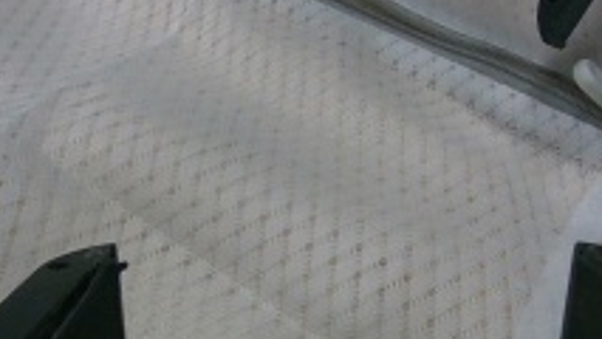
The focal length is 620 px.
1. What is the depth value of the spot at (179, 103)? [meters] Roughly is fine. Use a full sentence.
Judging by eye, the spot at (179, 103) is 0.19 m from the camera.
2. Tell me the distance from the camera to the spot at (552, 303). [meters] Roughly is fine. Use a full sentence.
The camera sees the spot at (552, 303) at a depth of 0.15 m.
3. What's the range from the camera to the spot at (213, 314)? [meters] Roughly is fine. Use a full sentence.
The spot at (213, 314) appears at a camera distance of 0.14 m.
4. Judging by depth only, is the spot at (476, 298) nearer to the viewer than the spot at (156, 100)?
yep
